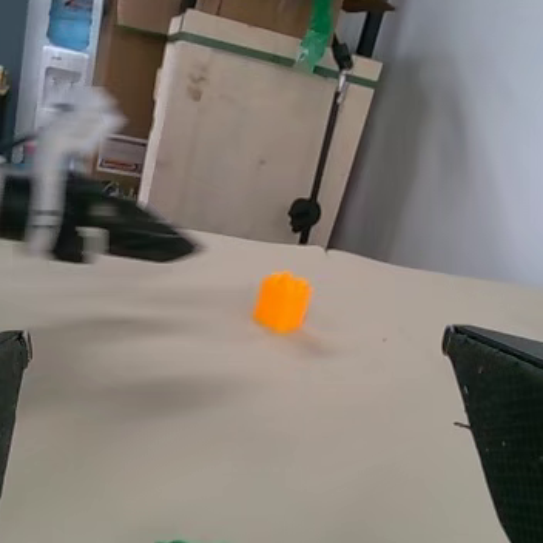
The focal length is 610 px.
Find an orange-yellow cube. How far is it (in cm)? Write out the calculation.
Pixel: (286, 295)
Edges: (276, 330), (290, 275)
Span in the image = √((290 − 276)² + (330 − 275)²) = 57 px
Physical span ≈ 4.7 cm
Depth = focal length × physical span ÷ span in the image = 610 × 4.7 ÷ 57 = 50.3 cm
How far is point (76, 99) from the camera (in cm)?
35.8
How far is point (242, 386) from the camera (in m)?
0.40
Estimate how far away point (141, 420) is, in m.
0.34
